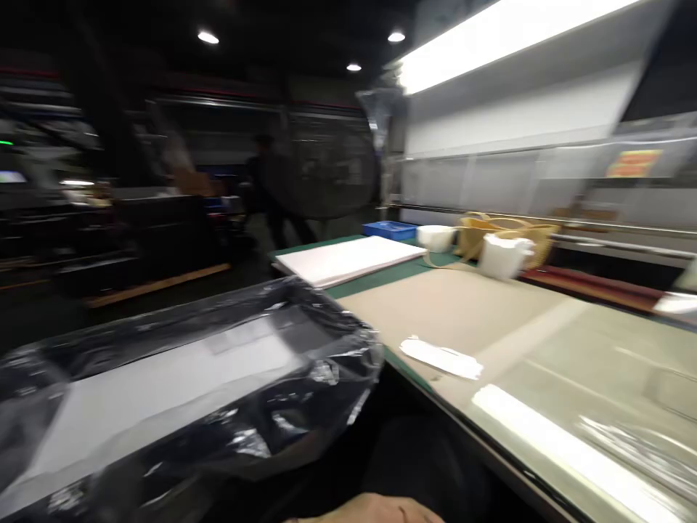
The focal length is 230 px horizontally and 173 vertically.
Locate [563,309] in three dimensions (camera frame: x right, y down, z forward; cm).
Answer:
(51.0, 15.2, 55.2)

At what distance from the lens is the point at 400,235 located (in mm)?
1091

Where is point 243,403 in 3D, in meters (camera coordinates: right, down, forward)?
(-0.126, 0.226, 0.275)

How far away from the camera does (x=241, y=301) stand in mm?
578

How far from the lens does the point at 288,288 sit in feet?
2.038

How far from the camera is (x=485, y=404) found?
39.83 inches

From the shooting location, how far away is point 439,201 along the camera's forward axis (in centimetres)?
97.1

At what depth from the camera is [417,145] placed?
0.992m

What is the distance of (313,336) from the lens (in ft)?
1.899

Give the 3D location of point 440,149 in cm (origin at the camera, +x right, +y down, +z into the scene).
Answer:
(36.4, -58.3, 91.3)

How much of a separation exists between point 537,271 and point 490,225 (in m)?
0.252

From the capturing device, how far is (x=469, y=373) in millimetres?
359

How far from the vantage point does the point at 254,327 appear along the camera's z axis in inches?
24.00

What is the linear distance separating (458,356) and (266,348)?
411 mm
